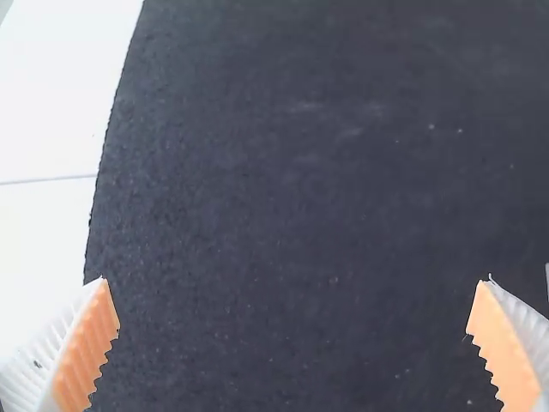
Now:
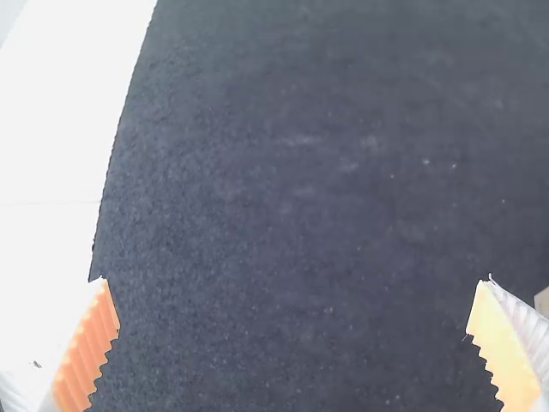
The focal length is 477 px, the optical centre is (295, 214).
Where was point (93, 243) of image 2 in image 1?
[89, 218]
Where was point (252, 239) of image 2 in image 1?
[253, 209]
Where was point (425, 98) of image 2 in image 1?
[428, 64]
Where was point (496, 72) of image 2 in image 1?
[498, 40]
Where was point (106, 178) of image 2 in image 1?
[103, 151]
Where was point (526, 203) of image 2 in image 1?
[533, 171]
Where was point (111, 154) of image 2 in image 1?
[108, 126]
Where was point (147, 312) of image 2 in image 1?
[146, 287]
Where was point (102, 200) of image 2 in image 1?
[99, 173]
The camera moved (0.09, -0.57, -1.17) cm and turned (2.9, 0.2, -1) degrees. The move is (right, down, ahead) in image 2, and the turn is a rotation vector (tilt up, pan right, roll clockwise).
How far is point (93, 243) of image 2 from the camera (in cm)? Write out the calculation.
Same point in image 1: (89, 218)
Lens distortion: too large to triangulate
Estimated depth ≈ 37.9 cm
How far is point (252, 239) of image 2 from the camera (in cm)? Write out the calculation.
Same point in image 1: (253, 209)
Lens distortion: small
Corrected for the turn = (253, 209) rotated by (-2.9, -0.2, 1) degrees = (251, 232)
Shift in y = 232 - 239 = -7 px, too small to triangulate
Estimated depth ≈ 37.9 cm
